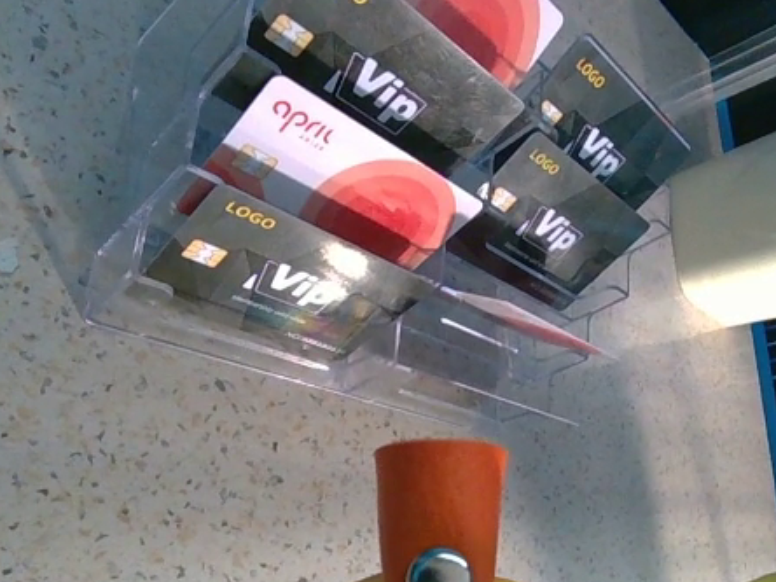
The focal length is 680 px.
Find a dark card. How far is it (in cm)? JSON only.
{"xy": [549, 228], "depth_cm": 27.0}
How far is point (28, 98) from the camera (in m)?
0.200
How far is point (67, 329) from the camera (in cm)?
19.6
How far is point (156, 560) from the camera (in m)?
0.202
